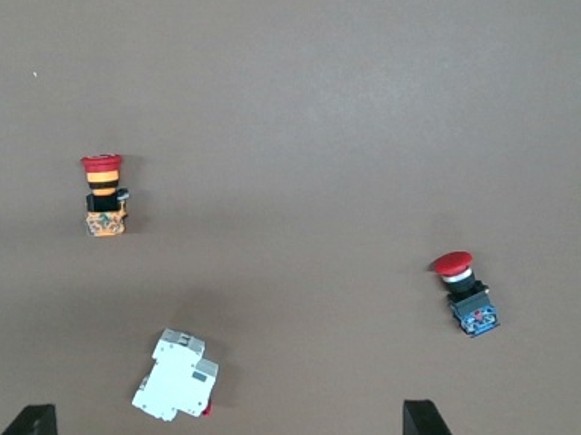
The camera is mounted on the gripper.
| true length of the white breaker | 83 mm |
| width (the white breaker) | 59 mm |
